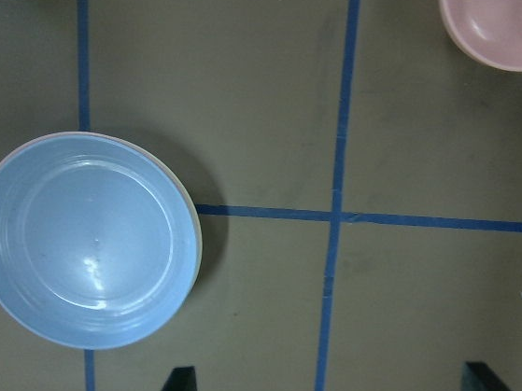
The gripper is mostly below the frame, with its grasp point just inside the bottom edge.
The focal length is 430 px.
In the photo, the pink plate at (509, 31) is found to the right of the gripper.
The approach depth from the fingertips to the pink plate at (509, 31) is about 242 millimeters.
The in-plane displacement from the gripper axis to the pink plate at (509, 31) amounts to 179 millimeters to the right and 203 millimeters up.
